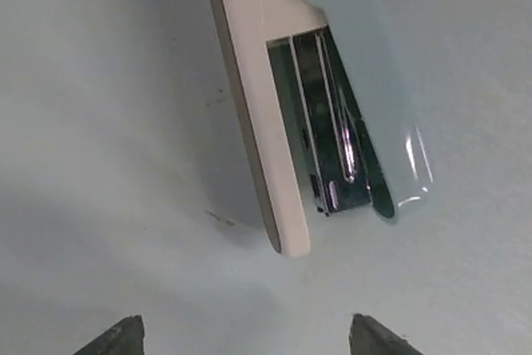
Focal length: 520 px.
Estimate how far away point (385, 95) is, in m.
0.147
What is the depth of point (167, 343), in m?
0.183
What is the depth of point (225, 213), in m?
0.175
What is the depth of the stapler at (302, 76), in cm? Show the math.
Actual size ≈ 4.6 cm
Opposite edges: (233, 94), (392, 54)
Size in the image = √((392 − 233)² + (94 − 54)²) = 164 px
Depth = focal length × actual size ÷ size in the image = 520 × 4.6 ÷ 164 = 14.6 cm
